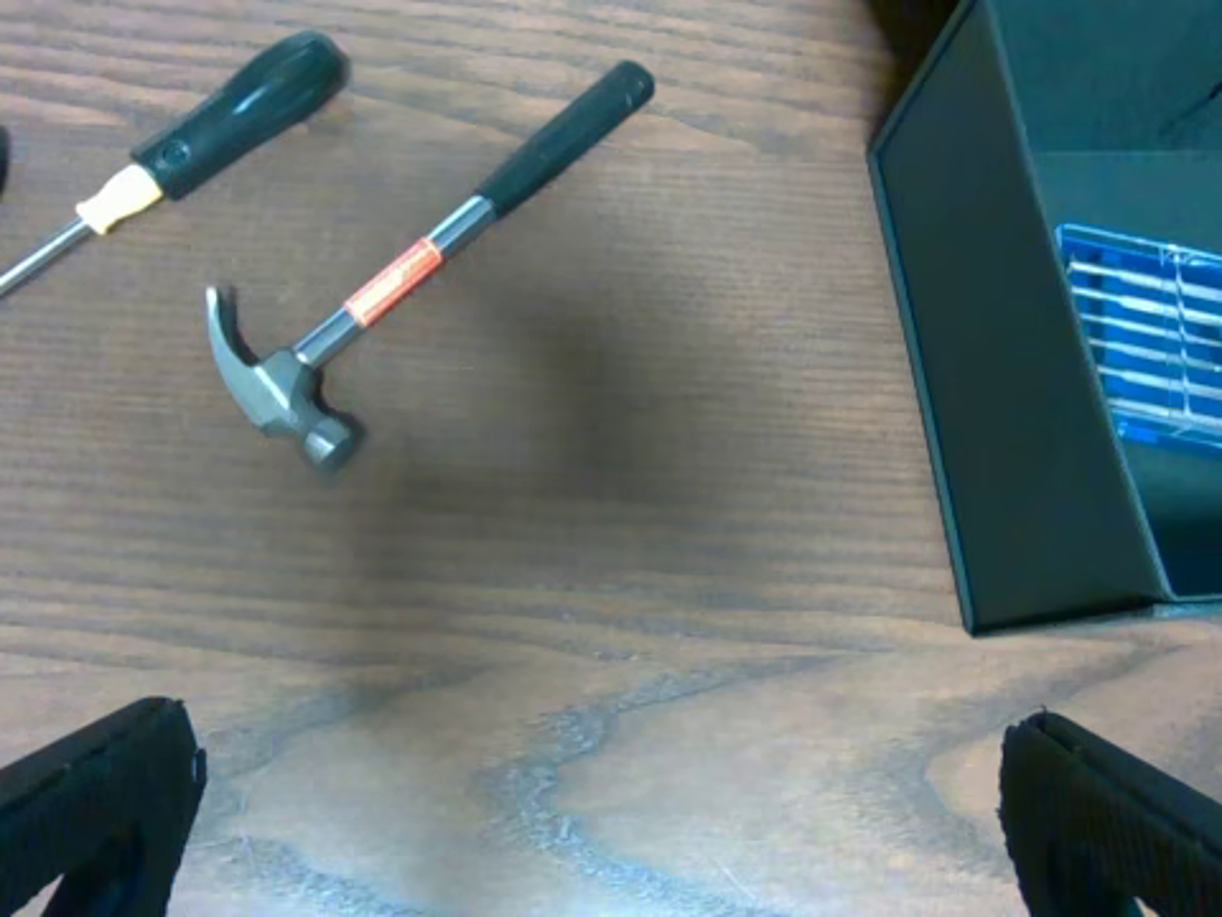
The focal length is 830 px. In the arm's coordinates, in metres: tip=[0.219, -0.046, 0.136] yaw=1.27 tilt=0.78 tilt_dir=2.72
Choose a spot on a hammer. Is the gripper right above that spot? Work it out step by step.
Hammer: pixel (273, 383)
Going straight down, the gripper lands at: (537, 741)
Gap right in the image ≈ -0.081 m
Gap up in the image ≈ 0.100 m
Image right, in the arm's axes = (cos(yaw), sin(yaw)) = (cos(1.27), sin(1.27)) = (0.296, 0.955)
Image up, in the arm's axes = (-sin(yaw), cos(yaw)) = (-0.955, 0.296)
Move = gap right × image right + gap up × image up = -0.081 × (0.296, 0.955) + 0.100 × (-0.955, 0.296) = (-0.119, -0.048) m
Goal = tip + move = (0.219, -0.046) + (-0.119, -0.048) = (0.100, -0.094) m
Distance to move = √((-0.119)² + (-0.048)²) = 0.128 m
Lined up (within 0.02 m)? 0.128 ≥ 0.02, so no
